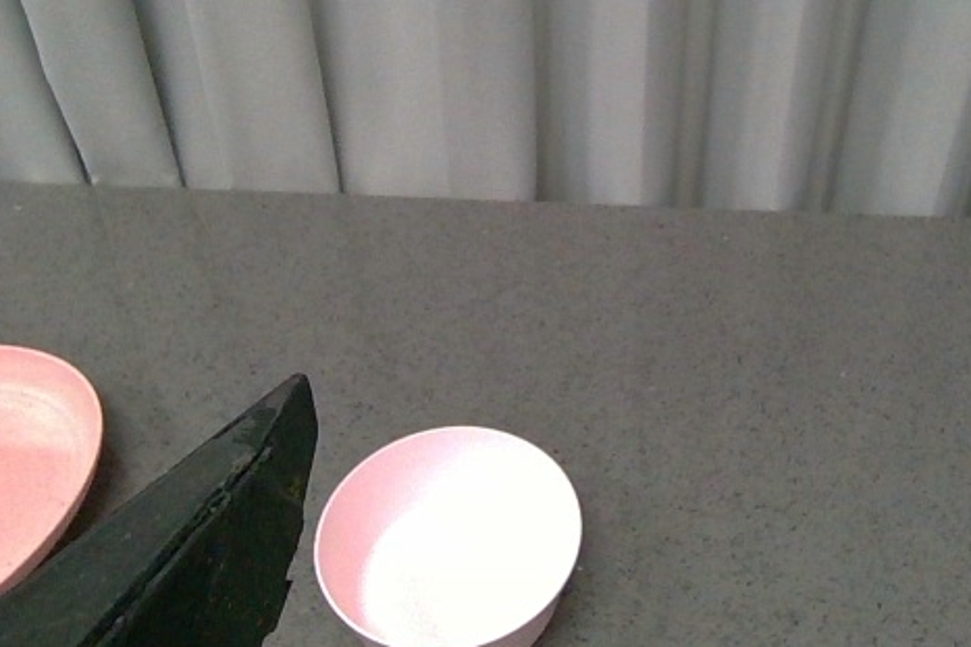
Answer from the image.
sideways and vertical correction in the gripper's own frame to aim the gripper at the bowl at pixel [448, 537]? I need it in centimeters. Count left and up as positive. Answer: +7.2, -28.9
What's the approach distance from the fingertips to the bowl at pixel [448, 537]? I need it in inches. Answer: 8.2
